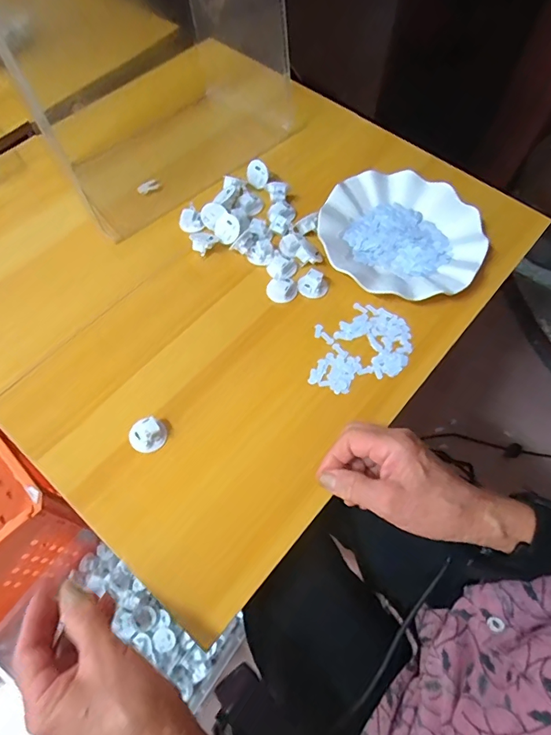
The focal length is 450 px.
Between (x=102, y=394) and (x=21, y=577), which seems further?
(x=21, y=577)

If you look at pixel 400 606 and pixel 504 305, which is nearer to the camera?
pixel 400 606

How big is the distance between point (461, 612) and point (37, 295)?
1.712 feet

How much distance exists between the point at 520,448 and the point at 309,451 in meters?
0.69

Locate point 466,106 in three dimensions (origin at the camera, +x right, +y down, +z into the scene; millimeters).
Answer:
(464, -633, 1098)

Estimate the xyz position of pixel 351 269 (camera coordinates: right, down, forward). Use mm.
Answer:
(85, -109, 504)

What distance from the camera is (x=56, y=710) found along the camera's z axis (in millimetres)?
271

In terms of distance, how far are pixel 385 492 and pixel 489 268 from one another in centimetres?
30.6

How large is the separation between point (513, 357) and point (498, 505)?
2.773 feet

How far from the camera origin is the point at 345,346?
466 mm

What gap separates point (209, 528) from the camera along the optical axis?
1.299ft

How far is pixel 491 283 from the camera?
1.628 feet

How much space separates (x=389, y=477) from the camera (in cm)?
34.5

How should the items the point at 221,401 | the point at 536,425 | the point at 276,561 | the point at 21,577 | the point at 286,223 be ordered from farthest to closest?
the point at 536,425, the point at 21,577, the point at 286,223, the point at 221,401, the point at 276,561

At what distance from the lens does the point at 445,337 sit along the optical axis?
476mm

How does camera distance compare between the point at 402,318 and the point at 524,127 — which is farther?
the point at 524,127

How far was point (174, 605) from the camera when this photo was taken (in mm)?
356

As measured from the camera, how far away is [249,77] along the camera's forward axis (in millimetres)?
643

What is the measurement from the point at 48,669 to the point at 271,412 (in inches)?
10.30

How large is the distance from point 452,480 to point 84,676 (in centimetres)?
27.7

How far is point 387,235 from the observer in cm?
52.6

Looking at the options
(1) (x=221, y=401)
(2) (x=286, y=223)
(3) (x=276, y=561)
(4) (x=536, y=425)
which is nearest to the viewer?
(3) (x=276, y=561)

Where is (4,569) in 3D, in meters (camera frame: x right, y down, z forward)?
(-0.420, 0.312, 0.700)
